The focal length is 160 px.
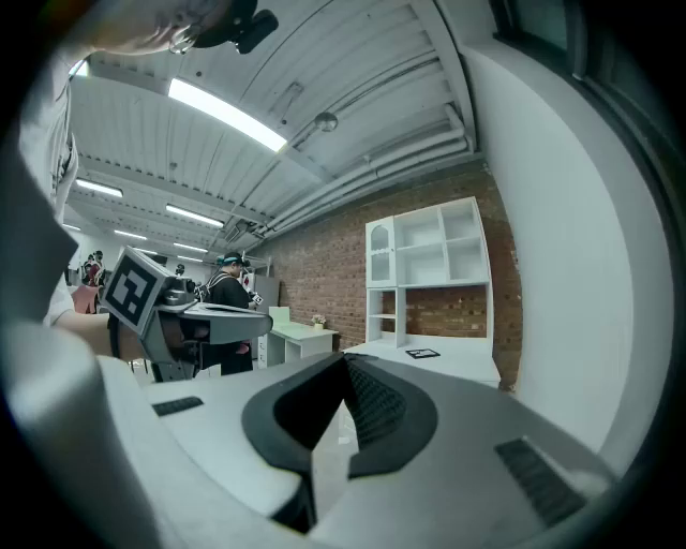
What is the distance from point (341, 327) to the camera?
1979 mm

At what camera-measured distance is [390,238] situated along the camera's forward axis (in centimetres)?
139.8

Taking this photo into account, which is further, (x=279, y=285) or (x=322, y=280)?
(x=279, y=285)

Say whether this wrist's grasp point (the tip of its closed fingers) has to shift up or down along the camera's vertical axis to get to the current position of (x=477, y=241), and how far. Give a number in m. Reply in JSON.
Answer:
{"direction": "up", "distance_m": 0.267}

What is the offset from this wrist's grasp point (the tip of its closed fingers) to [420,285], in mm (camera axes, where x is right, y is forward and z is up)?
(623, 1075, -69)

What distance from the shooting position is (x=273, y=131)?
45.98 inches

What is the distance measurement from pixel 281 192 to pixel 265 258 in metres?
1.802

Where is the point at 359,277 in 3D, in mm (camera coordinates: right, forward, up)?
(219, 1939, -86)

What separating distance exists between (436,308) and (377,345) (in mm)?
634

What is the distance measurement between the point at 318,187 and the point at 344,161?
2.228 feet

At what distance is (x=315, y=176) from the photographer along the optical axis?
6.515 ft

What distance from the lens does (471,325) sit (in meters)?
1.116

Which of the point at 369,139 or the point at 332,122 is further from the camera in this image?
the point at 369,139

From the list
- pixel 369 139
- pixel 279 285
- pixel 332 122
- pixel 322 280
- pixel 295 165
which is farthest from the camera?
pixel 279 285

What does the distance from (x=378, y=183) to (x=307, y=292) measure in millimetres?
1867

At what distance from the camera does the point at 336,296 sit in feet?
6.991

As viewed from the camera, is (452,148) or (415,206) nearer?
(452,148)

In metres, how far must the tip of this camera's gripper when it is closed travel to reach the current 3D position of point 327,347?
1.907

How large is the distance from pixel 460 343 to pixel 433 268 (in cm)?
67.7

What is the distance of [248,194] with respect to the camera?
262.4 cm

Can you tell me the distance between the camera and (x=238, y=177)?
7.099ft

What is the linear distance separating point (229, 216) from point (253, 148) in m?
2.201

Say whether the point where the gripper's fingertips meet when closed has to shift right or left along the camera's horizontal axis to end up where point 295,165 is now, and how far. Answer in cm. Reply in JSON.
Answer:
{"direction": "left", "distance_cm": 57.6}

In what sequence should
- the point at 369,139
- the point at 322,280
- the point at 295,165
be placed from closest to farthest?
the point at 369,139
the point at 295,165
the point at 322,280

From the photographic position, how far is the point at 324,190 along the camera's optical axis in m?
2.000

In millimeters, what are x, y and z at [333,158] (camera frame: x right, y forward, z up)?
(-100, 1898, 1487)

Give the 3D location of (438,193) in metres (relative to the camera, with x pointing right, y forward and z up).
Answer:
(1.029, 1.466, 0.809)
